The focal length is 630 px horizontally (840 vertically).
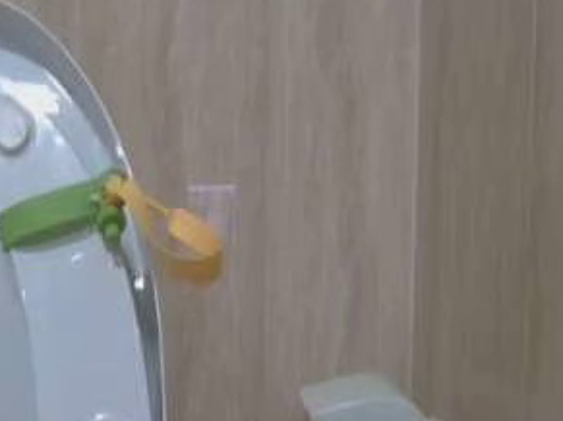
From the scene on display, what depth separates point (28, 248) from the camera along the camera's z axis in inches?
16.48

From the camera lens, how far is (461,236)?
0.633 metres

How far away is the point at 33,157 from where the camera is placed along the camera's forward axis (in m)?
0.445

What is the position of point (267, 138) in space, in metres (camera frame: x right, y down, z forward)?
(-0.018, -0.061, 0.735)

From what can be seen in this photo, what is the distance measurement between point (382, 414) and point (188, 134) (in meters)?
0.321

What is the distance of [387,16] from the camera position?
2.488ft

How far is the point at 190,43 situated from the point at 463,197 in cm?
32.6

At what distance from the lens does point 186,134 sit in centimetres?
72.6

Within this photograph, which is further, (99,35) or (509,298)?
(99,35)

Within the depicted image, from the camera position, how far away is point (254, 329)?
0.712m

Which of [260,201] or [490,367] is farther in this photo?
[260,201]

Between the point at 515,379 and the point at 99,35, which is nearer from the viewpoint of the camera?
the point at 515,379

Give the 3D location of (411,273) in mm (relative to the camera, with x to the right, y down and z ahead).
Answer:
(143, 55, 733)

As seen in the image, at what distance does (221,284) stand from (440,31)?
311 millimetres

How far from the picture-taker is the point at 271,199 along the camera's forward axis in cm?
72.8

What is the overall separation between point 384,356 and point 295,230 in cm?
14.6

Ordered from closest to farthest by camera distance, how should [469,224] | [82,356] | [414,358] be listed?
[82,356]
[469,224]
[414,358]

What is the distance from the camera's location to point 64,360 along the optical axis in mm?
403

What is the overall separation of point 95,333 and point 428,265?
0.406 m

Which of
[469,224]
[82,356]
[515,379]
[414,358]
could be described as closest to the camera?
[82,356]

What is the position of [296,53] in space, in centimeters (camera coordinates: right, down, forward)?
(1.5, -13.3, 74.7)

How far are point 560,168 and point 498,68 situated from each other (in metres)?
0.127

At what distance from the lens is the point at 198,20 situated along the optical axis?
74.1 centimetres
